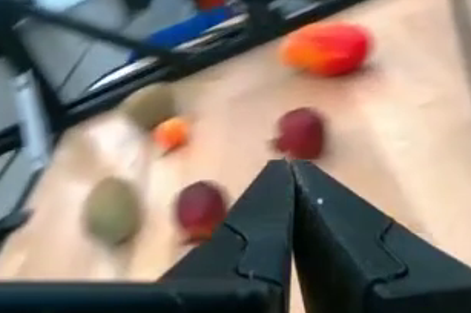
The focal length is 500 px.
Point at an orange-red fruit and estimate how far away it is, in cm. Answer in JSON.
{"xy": [200, 207], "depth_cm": 40.0}
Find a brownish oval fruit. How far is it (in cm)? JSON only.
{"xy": [111, 207], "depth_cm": 45.8}
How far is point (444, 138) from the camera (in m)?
0.40
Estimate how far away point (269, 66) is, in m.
0.67
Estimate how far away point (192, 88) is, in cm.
72.2
